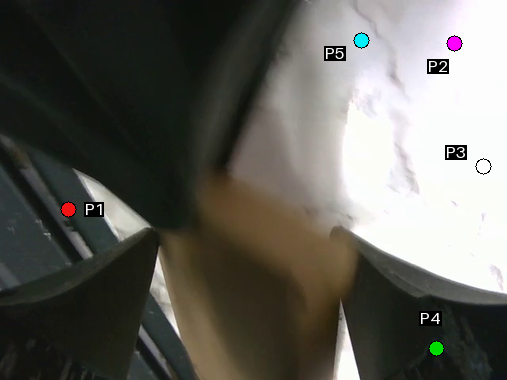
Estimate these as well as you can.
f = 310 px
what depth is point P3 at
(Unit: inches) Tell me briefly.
Around 5.8 inches.

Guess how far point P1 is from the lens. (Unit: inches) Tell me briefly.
Estimated at 6.8 inches.

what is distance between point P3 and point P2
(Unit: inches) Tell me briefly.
Around 2.3 inches.

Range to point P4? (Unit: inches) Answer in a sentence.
The depth is 2.4 inches.

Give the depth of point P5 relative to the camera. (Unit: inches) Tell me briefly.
About 4.9 inches.

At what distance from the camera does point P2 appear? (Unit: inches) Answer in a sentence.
It's roughly 4.9 inches from the lens.

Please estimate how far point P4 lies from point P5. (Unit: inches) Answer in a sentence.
I'd say 4.4 inches.

